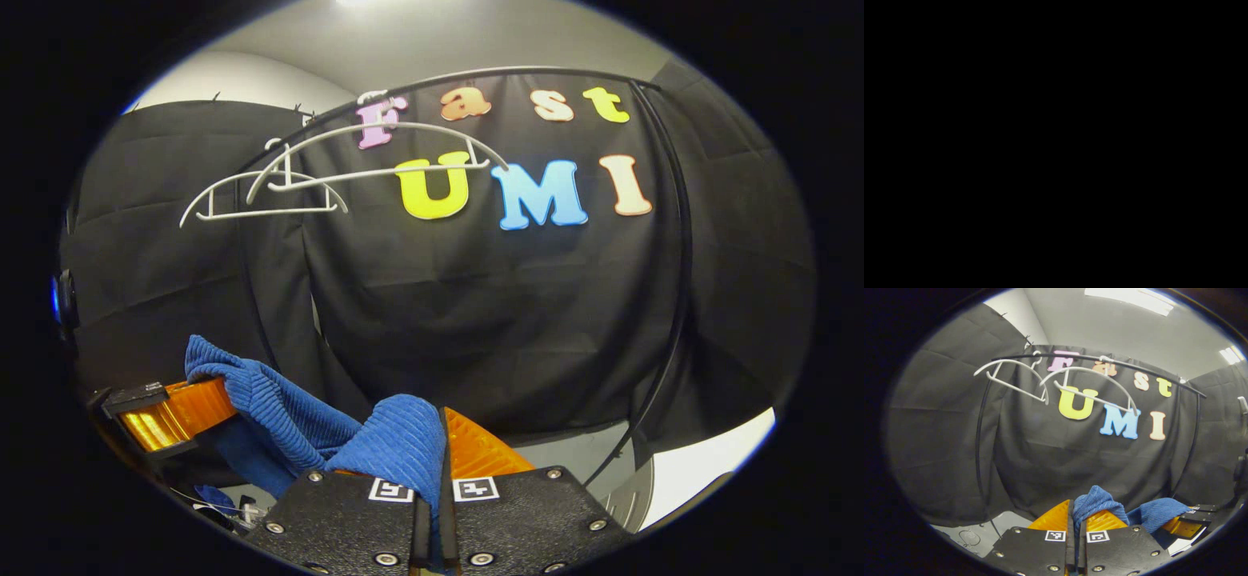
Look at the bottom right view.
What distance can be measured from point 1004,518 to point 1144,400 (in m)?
1.96

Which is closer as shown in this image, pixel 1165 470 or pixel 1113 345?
pixel 1165 470

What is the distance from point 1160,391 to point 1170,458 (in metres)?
0.79

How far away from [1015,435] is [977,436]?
542 millimetres

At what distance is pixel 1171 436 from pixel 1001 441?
62.56 inches

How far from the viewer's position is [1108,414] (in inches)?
38.86

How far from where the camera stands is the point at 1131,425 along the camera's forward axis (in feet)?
3.09

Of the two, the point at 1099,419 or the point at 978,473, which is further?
the point at 1099,419

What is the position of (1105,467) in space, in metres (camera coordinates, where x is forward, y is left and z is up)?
(0.903, -0.373, -0.311)

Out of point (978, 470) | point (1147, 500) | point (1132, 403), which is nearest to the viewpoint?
point (1132, 403)

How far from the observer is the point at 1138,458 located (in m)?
0.87

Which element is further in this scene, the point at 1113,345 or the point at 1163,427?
the point at 1113,345

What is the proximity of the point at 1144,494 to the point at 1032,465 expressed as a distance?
1028 mm

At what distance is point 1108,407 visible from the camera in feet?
3.28

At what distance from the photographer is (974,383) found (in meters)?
0.79

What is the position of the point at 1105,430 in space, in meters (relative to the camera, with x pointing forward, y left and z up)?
(0.963, -0.392, 0.010)

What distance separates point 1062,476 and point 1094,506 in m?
0.89

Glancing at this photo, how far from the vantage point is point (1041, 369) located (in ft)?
3.77

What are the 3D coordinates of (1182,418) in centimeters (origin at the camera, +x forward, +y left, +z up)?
(76.0, -119.4, 15.8)

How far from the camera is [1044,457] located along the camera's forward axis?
97.7cm

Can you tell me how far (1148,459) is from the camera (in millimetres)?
855

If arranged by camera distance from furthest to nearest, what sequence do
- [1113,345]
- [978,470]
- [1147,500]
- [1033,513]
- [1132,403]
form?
1. [1113,345]
2. [1033,513]
3. [1147,500]
4. [978,470]
5. [1132,403]

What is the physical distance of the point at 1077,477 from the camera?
0.92m
